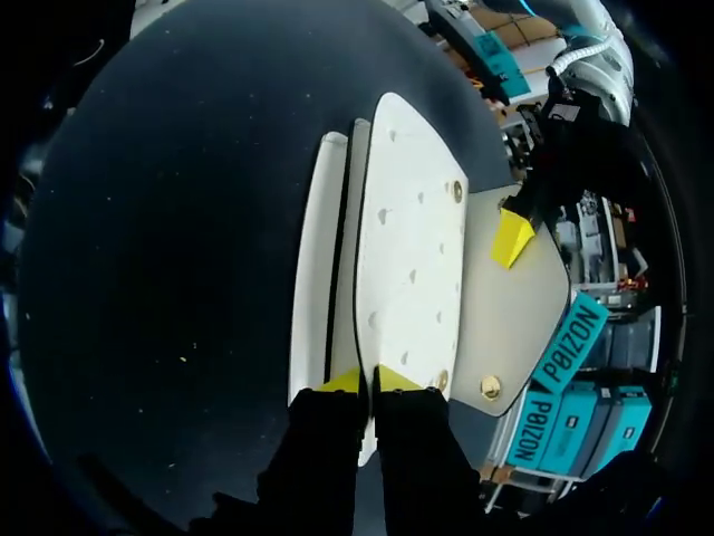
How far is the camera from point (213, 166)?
9.9 cm

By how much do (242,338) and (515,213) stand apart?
7.52 inches

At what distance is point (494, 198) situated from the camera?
0.587 ft

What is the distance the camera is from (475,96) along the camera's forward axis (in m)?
0.415

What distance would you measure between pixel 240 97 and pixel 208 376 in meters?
0.169

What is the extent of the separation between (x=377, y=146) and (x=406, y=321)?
0.097m

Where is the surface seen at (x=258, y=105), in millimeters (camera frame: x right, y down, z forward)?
(-73, -113, 112)

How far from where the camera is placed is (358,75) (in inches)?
6.66

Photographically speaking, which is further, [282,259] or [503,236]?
[503,236]

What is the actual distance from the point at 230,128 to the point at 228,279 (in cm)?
9.1

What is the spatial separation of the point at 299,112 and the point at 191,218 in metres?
0.104

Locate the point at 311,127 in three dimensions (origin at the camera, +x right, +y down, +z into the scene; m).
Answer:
(-0.041, -0.106, 0.140)

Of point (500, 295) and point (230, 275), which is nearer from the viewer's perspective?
point (230, 275)

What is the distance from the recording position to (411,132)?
12.9cm

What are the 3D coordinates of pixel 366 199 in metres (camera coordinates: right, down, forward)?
(-0.001, -0.037, 0.108)

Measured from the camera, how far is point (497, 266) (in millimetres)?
168

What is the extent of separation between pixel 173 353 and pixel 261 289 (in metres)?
0.062

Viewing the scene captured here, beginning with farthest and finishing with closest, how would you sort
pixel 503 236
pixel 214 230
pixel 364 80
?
1. pixel 364 80
2. pixel 503 236
3. pixel 214 230

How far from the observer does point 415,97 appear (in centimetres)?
22.7

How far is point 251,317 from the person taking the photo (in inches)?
4.55

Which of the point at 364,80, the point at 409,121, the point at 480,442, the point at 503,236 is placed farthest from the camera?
the point at 480,442

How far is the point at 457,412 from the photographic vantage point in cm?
26.3

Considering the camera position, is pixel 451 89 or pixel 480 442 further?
pixel 480 442
